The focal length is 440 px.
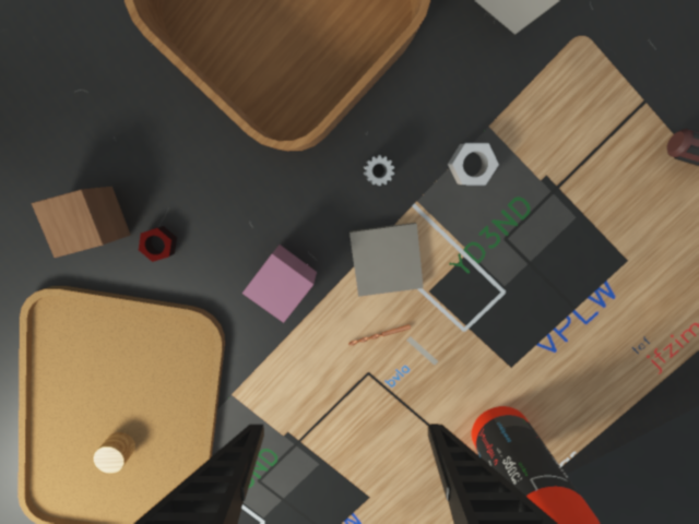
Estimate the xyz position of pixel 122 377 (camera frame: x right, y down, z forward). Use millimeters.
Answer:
(-208, 106, 404)

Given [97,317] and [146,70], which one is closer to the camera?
[146,70]

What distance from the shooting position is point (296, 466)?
0.429 m

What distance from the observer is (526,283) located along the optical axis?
1.281 feet

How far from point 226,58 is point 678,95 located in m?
0.364

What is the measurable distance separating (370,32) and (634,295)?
0.321 meters

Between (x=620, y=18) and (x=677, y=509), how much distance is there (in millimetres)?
597

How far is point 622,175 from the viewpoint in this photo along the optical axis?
0.370 metres

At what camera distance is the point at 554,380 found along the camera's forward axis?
0.411m

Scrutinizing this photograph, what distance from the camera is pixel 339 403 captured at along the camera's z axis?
1.360 feet

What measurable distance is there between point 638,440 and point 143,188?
0.774 metres

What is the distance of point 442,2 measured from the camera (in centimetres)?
34.0

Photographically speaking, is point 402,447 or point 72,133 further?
point 402,447

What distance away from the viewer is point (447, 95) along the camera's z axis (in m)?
0.355

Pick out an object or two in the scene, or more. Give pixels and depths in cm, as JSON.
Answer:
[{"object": "cube", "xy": [281, 283], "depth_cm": 34.7}, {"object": "nut", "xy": [486, 164], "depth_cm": 35.5}, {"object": "tile", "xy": [387, 259], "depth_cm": 37.5}, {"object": "bottle", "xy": [529, 464], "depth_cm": 33.8}, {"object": "bin", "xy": [282, 57], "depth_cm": 34.5}, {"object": "gear", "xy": [387, 174], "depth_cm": 34.5}]

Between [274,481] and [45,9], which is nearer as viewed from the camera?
[45,9]

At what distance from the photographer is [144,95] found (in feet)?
1.158

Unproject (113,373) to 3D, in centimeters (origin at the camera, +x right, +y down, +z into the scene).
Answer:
(-21.7, 10.3, 40.3)
